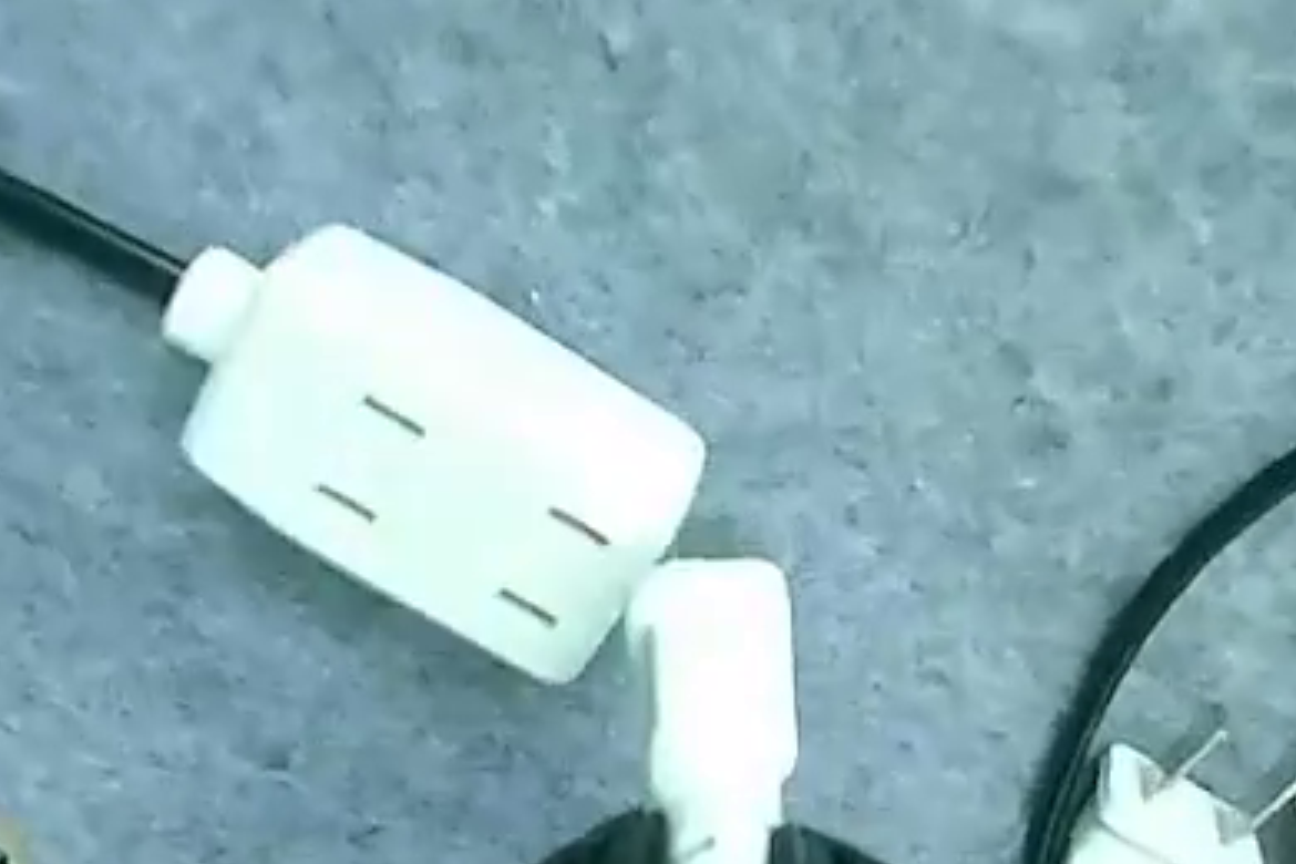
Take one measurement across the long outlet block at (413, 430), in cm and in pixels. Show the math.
Physical size ≈ 3.3 cm
Edge pixels: (331, 562), (493, 303)
Size in pixels = √((493 - 331)² + (562 - 303)²) = 305 px
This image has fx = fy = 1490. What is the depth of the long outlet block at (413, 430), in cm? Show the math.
Depth = focal length · physical size / size in pixels = 1490 · 3.3 / 305 = 16.1 cm
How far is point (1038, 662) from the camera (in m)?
0.191
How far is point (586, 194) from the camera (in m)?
0.161
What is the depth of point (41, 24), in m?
0.153
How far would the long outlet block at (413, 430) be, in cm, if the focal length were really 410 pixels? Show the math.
Depth = focal length · physical size / size in pixels = 410 · 3.3 / 305 = 4.4 cm
